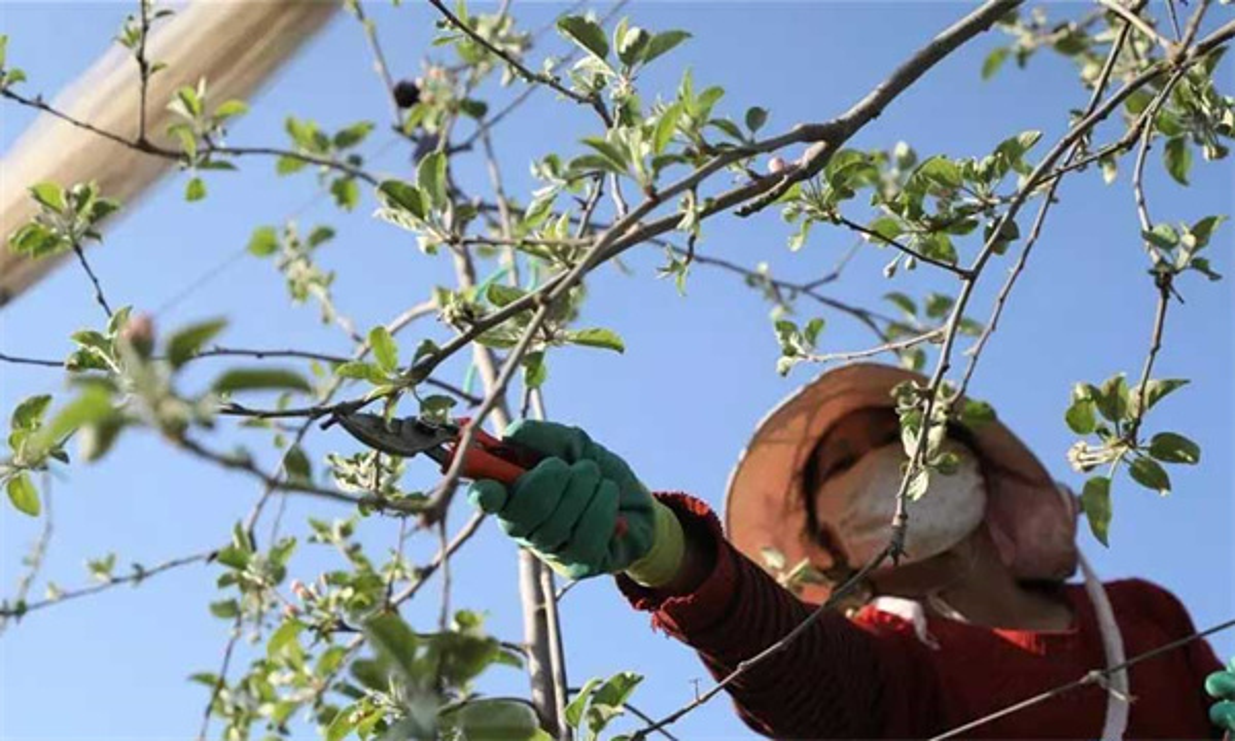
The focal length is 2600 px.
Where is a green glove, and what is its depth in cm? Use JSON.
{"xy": [583, 509], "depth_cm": 194.9}
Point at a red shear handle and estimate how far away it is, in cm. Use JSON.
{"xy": [505, 464], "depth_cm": 193.6}
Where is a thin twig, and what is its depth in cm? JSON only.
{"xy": [1040, 213], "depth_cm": 207.9}
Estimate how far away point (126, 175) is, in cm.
261.3
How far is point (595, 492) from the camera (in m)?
1.966
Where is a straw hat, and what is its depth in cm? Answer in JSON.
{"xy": [869, 387], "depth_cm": 266.7}
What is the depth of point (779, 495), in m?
2.722
